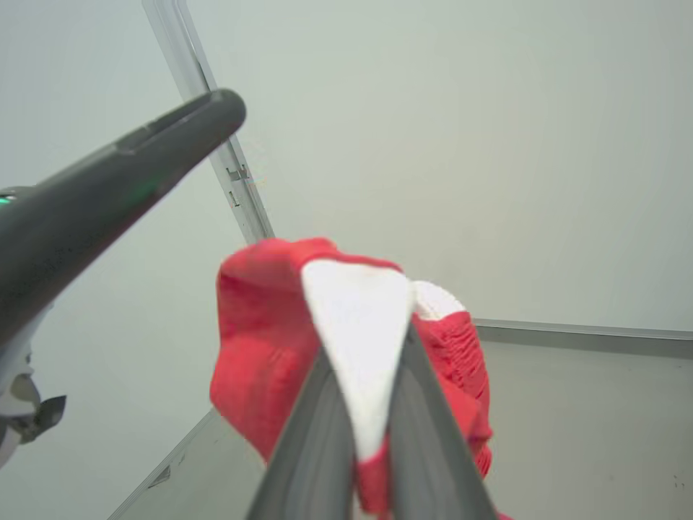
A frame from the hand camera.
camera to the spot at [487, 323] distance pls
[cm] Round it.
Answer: 73 centimeters.
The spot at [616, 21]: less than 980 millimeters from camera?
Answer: Yep.
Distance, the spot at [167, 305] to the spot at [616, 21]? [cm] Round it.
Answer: 81 centimeters.
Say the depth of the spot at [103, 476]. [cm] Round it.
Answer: 58 centimeters.
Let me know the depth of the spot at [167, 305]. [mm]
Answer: 658 millimeters.
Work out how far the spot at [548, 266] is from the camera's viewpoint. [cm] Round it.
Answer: 61 centimeters.
